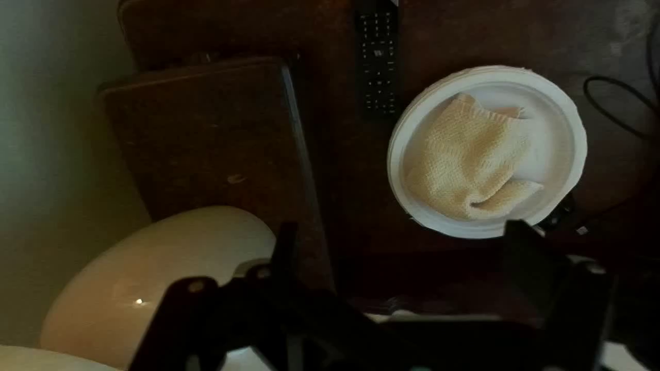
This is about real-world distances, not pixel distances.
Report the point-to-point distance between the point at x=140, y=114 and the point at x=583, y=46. 556 mm.
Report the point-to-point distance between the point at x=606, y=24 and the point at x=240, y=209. 514 mm.
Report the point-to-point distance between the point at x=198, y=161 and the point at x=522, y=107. 424 mm.
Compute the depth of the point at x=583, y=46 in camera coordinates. 479 mm.
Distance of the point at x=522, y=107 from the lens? 496 mm.
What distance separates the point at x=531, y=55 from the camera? 491 mm.
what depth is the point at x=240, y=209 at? 500 mm.
